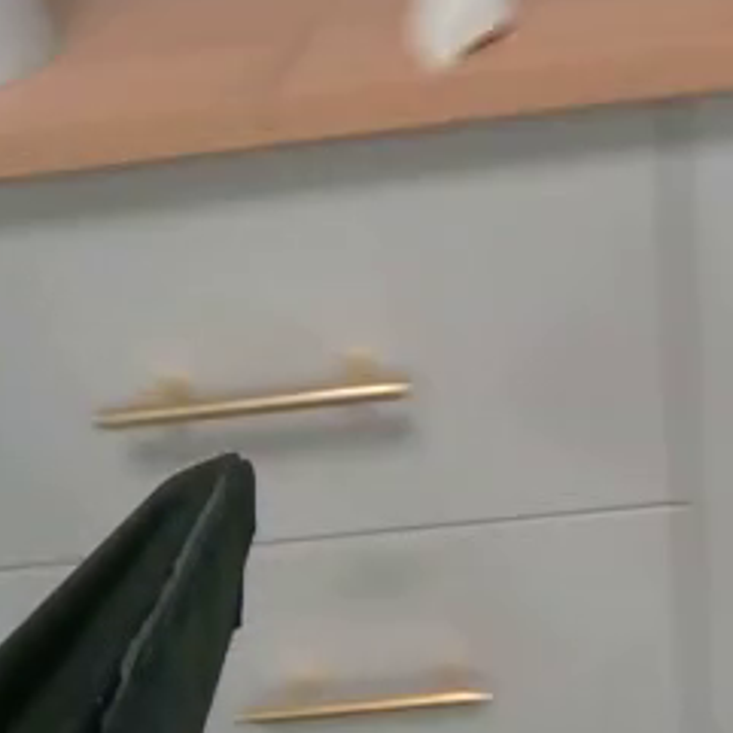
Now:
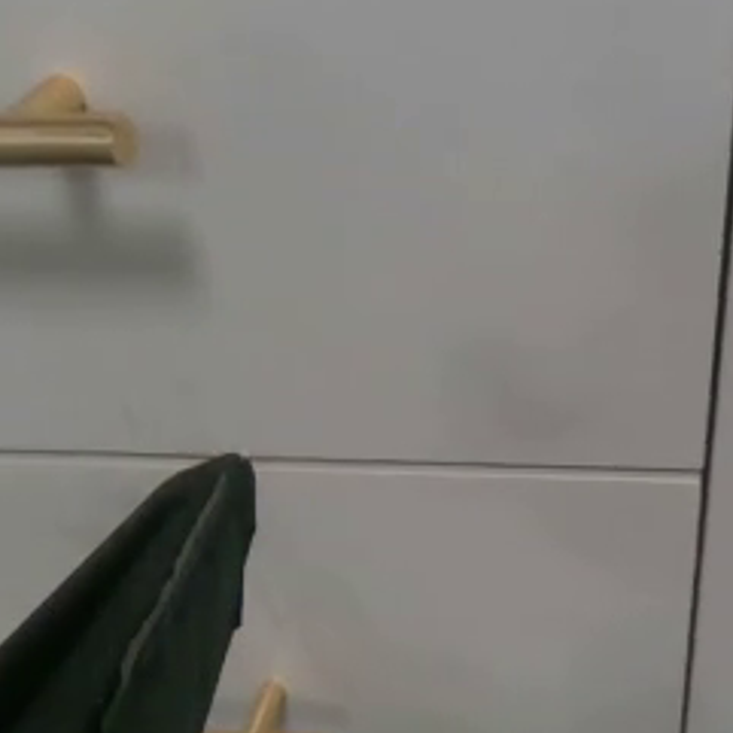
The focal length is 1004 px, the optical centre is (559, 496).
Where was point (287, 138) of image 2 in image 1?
[463, 373]
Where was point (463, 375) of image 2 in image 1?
[551, 471]
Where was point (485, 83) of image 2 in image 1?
[557, 339]
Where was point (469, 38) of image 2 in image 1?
[549, 321]
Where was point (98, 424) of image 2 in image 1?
[354, 521]
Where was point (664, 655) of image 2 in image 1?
[675, 615]
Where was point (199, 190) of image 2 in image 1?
[418, 400]
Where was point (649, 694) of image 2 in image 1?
[669, 641]
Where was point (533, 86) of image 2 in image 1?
[580, 337]
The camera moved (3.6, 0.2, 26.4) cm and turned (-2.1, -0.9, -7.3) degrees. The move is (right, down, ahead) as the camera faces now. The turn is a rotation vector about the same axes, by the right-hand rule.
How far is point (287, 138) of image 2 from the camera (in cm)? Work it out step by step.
Match in image 1: (463, 373)
Lens distortion: small
Without the rotation = (463, 373) rotated by (2.1, 0.9, 7.3) degrees = (497, 325)
Parallax in x = 497 − 287 = 210 px
Pixels from centre = 497 − 559 = -62 px
Depth = (focal length × move right − pixels from centre × move ahead) / parallax = (1004 × 3.6 − (-62) × 26.4) / 210 = (3614.4 − (-1636.8)) / 210 = 5251.2 / 210 = 25.0 cm
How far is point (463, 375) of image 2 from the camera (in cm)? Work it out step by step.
Match in image 1: (551, 471)
Lens distortion: small
Without the rotation = (551, 471) rotated by (2.1, 0.9, 7.3) degrees = (572, 434)
Parallax in x = 572 − 463 = 109 px
Pixels from centre = 572 − 559 = 13 px
Depth = (focal length × move right − pixels from centre × move ahead) / parallax = (1004 × 3.6 − 13 × 26.4) / 109 = (3614.4 − 343.2) / 109 = 3271.2 / 109 = 30.0 cm
